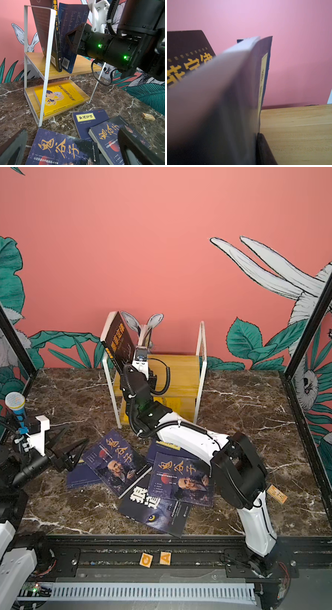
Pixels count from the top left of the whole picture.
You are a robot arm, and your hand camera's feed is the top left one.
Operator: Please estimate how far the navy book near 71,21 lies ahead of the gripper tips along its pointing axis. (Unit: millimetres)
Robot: 250 millimetres
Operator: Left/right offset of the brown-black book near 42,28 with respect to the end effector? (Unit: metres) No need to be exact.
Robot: 0.08 metres left
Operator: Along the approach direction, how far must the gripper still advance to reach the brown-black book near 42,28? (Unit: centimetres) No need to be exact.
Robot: 25 centimetres
